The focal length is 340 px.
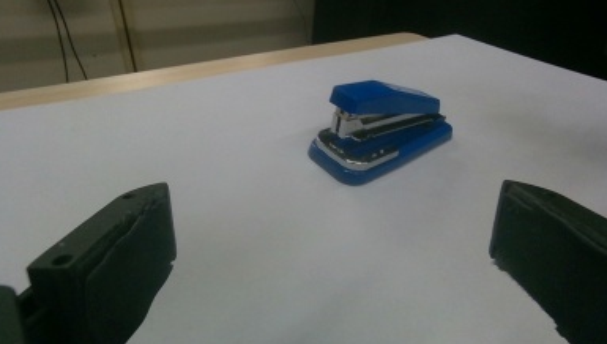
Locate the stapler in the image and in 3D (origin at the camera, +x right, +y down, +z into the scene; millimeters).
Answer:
(382, 130), at (60, -32, 262)

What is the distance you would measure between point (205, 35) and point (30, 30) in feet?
2.028

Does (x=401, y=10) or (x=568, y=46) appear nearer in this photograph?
(x=568, y=46)

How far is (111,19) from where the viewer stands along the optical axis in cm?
121.7

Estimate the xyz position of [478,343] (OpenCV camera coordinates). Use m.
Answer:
(0.083, 0.081, 0.162)

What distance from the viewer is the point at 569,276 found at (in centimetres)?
6.7

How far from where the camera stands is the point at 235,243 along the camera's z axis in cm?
19.7

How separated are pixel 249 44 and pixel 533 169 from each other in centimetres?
153.8

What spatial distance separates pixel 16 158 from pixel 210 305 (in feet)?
0.626

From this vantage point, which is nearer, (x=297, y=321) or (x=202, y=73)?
(x=297, y=321)

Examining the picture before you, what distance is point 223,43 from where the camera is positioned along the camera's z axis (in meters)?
1.539

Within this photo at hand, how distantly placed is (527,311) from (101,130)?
318 millimetres

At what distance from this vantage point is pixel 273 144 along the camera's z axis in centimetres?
28.2

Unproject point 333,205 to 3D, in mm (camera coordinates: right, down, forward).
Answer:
(20, 23, 229)

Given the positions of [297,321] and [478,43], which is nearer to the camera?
[297,321]

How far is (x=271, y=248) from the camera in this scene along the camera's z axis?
0.644ft

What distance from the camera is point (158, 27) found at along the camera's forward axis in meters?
1.336

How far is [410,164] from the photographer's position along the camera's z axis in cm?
27.4
